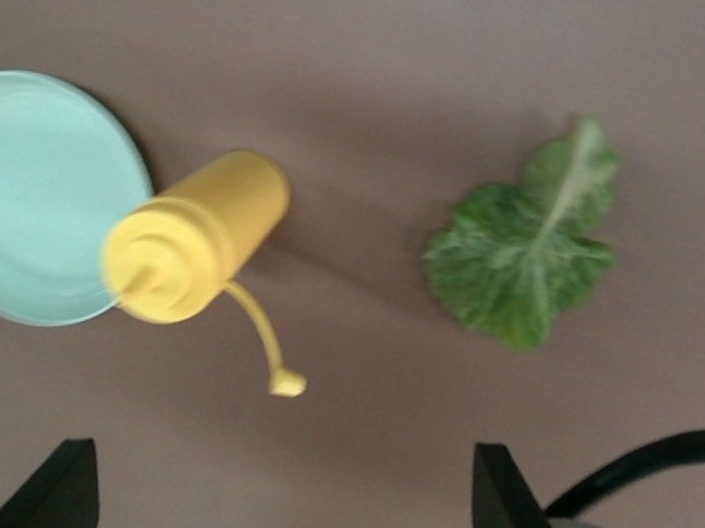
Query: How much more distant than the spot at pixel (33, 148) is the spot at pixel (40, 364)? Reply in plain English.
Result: About 8 cm further away.
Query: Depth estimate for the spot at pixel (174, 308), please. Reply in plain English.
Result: I'd say 33 cm.
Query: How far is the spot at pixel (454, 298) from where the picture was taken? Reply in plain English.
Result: Close to 48 cm.
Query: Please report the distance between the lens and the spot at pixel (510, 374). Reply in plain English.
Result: It's about 50 cm away.
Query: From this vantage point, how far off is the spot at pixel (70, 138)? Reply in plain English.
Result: Looks like 47 cm.
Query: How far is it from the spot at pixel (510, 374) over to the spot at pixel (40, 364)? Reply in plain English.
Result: Close to 40 cm.
